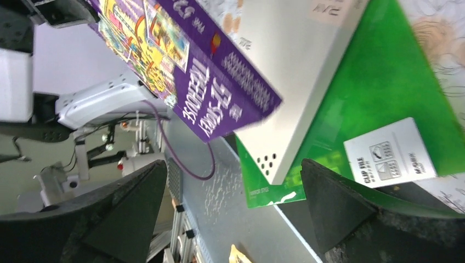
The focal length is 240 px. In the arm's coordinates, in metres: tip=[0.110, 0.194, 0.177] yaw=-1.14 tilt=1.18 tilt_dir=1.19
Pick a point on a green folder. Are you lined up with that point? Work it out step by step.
Green folder: at (385, 89)
Where the gripper would land if it went straight down: (376, 140)
Error right in the picture ~ -0.001 m
Error up in the picture ~ 0.049 m
Picture right, in the arm's axes = (cos(yaw), sin(yaw)) = (cos(-1.14), sin(-1.14)) = (0.418, -0.909)
Picture up, in the arm's axes = (-sin(yaw), cos(yaw)) = (0.909, 0.418)
Move = error right * picture right + error up * picture up = -0.001 * (0.418, -0.909) + 0.049 * (0.909, 0.418) = (0.044, 0.021) m
Goal = tip + move = (0.110, 0.194) + (0.044, 0.021) = (0.154, 0.215) m
Length of the move = sqrt(0.044**2 + 0.021**2) = 0.049 m
Lined up (within 0.02 m)? 0.049 >= 0.02, so no
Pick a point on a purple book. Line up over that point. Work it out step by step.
Purple book: at (163, 35)
Where the gripper would land if it went straight down: (376, 140)
Error right in the picture ~ -0.041 m
Error up in the picture ~ 0.083 m
Picture right, in the arm's axes = (cos(yaw), sin(yaw)) = (cos(-1.14), sin(-1.14)) = (0.418, -0.909)
Picture up, in the arm's axes = (-sin(yaw), cos(yaw)) = (0.909, 0.418)
Move = error right * picture right + error up * picture up = -0.041 * (0.418, -0.909) + 0.083 * (0.909, 0.418) = (0.058, 0.072) m
Goal = tip + move = (0.110, 0.194) + (0.058, 0.072) = (0.168, 0.266) m
Length of the move = sqrt(0.058**2 + 0.072**2) = 0.092 m
Lined up before moving (within 0.02 m)? 0.092 >= 0.02, so no
